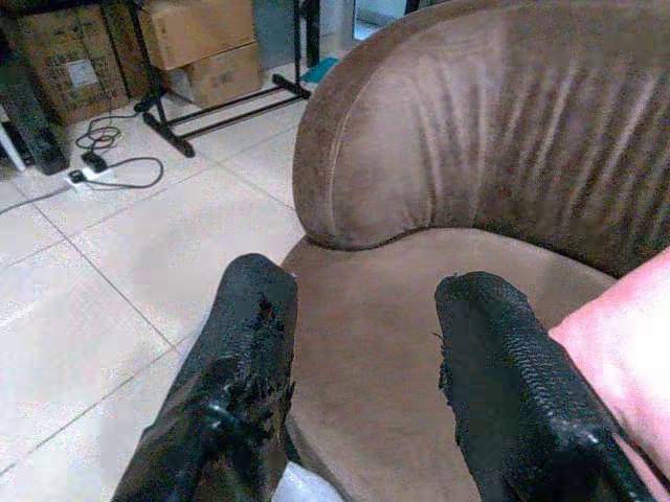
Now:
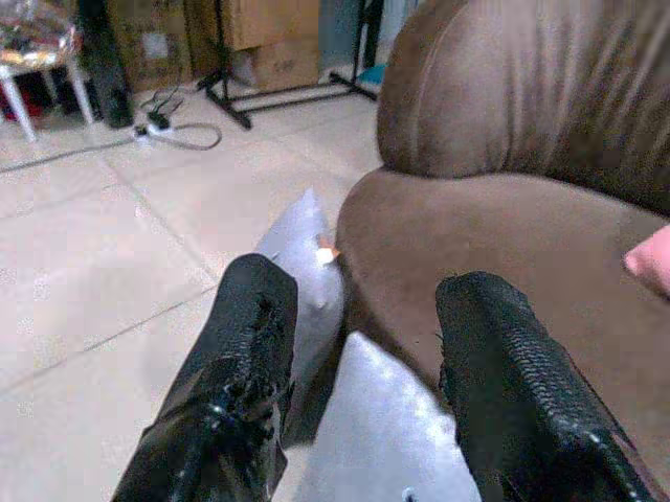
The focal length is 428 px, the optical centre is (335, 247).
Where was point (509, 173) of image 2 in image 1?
[436, 229]
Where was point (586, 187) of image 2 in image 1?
[512, 238]
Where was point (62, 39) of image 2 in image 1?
out of view
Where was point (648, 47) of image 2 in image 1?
[554, 106]
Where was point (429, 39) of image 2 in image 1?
[334, 125]
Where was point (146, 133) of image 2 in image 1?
[82, 178]
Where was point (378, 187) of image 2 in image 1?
[301, 267]
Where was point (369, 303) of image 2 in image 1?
[294, 419]
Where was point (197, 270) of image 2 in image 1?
[148, 333]
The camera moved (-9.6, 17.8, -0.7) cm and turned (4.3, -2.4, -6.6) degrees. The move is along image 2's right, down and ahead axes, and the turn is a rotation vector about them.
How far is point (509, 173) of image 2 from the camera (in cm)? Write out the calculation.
Same point in image 1: (436, 229)
Lens distortion: small
Without the rotation = (436, 229) rotated by (-4.3, 2.4, 6.6) degrees = (455, 274)
Disparity in y = 274 − 173 = 101 px
Pixels from centre = 274 − 247 = 27 px
Depth = (focal length × move down − pixels from centre × move ahead) ÷ disparity = (428 × 17.8 − 27 × (-0.7)) ÷ 101 = (7618.4 − (-18.9)) ÷ 101 = 7637.3 ÷ 101 = 75.6 cm
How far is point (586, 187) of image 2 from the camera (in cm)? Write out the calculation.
Same point in image 1: (512, 238)
Lens distortion: small
Without the rotation = (512, 238) rotated by (-4.3, 2.4, 6.6) degrees = (532, 292)
Disparity in y = 292 − 187 = 105 px
Pixels from centre = 292 − 247 = 45 px
Depth = (focal length × move down − pixels from centre × move ahead) ÷ disparity = (428 × 17.8 − 45 × (-0.7)) ÷ 105 = (7618.4 − (-31.5)) ÷ 105 = 7649.9 ÷ 105 = 72.9 cm
